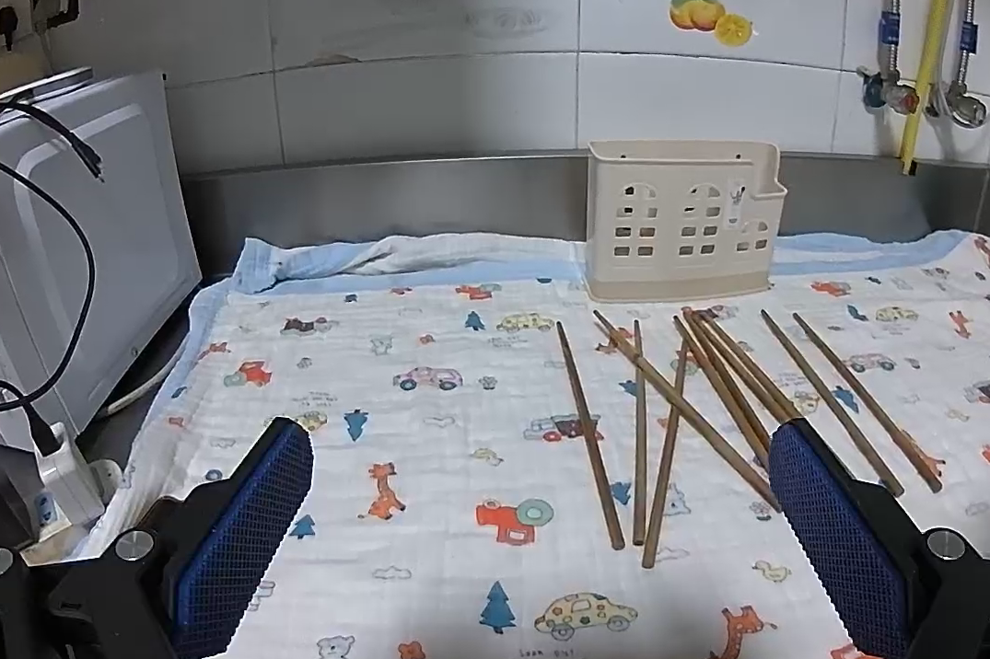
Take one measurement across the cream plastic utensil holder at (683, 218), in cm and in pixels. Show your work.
Real size ≈ 15.5 cm
Opposite edges: (686, 141), (686, 299)
Size in the image = 299 - 141 = 158 px
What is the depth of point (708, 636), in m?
0.23
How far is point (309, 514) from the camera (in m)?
0.30
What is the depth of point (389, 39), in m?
0.54
